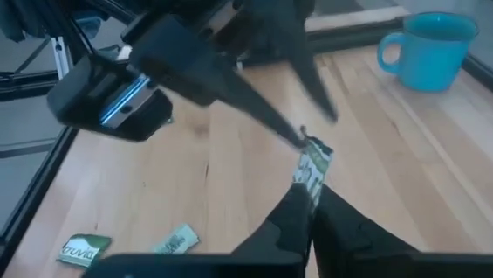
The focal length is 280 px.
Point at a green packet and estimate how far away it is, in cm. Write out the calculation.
Position in the image: (85, 246)
Edges: (81, 266), (87, 234)
Apparent size = sqrt((87 - 81)^2 + (266 - 234)^2) = 33 px
Real size ≈ 3.8 cm
Depth = focal length * real size / apparent size = 280 * 3.8 / 33 = 32.2 cm
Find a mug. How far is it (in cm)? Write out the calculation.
Position in the image: (434, 65)
Edges: (398, 32), (461, 63)
Apparent size = sqrt((461 - 398)^2 + (63 - 32)^2) = 70 px
Real size ≈ 11.1 cm
Depth = focal length * real size / apparent size = 280 * 11.1 / 70 = 44.4 cm
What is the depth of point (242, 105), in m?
0.129
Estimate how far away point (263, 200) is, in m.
0.359
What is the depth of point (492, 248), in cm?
29.3
